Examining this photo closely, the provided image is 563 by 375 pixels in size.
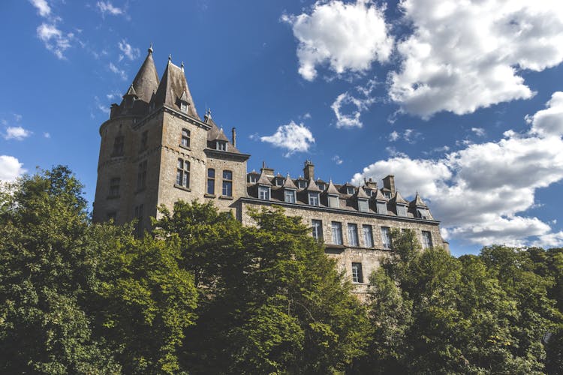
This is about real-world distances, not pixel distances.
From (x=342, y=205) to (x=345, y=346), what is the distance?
16751mm

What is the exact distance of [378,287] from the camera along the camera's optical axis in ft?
74.7

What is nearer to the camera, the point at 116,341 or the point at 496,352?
the point at 116,341

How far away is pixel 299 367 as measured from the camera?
803 inches

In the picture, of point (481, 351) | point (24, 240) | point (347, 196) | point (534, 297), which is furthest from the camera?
point (347, 196)

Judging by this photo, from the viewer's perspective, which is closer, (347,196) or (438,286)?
(438,286)

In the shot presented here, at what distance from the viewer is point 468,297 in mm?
22688

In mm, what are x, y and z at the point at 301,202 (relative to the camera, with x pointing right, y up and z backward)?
(1809, -1331, -33656)

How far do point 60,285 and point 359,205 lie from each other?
2634 cm

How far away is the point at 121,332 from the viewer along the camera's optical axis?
1673 cm

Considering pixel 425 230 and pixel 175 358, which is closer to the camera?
pixel 175 358

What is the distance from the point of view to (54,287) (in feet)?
51.7

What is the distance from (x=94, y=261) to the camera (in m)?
16.9

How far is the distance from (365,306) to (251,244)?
8.91m

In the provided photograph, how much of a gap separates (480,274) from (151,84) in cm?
2996

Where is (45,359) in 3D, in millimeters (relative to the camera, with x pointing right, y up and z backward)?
(-9590, -6998, -15031)

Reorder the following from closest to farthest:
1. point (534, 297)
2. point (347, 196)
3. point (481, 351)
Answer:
point (481, 351) → point (534, 297) → point (347, 196)

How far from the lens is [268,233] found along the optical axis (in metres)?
19.4

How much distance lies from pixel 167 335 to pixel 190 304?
1.63m

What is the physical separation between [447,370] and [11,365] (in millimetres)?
21486

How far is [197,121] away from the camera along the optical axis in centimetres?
2970

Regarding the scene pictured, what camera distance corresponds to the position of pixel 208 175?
97.1 feet

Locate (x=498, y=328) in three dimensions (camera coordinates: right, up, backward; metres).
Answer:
(12.25, -7.96, -20.92)
